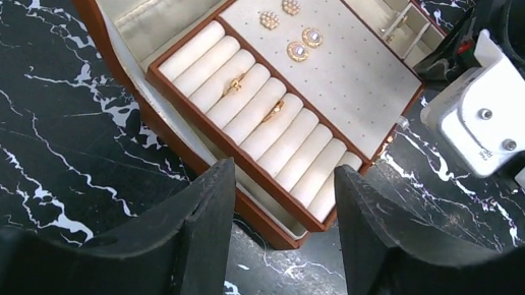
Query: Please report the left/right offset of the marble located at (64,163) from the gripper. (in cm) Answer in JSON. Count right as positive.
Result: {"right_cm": -19.0}
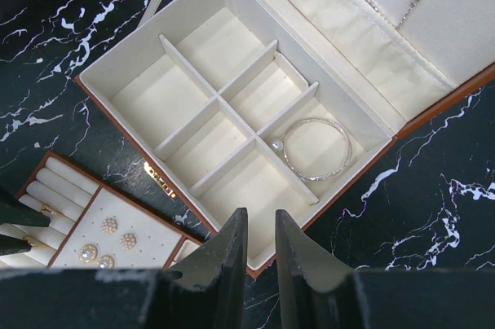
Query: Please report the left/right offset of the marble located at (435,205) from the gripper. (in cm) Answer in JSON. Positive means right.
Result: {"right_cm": 18.3}
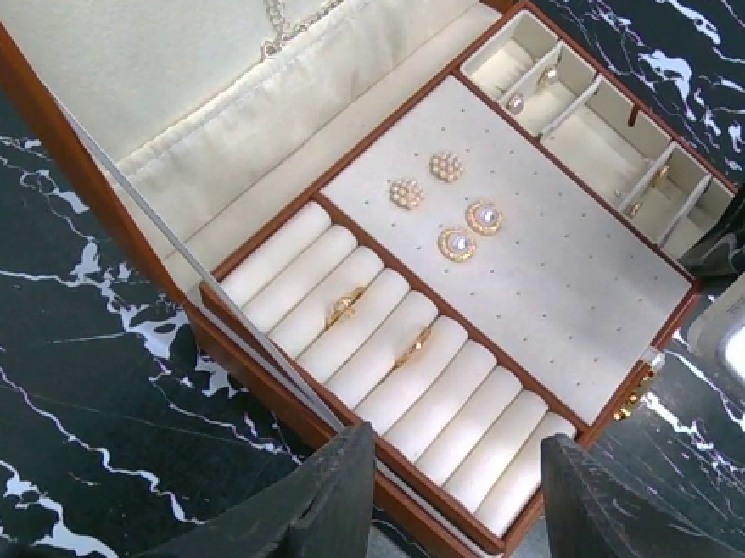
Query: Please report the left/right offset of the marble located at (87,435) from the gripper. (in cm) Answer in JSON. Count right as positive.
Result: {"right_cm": -17.4}
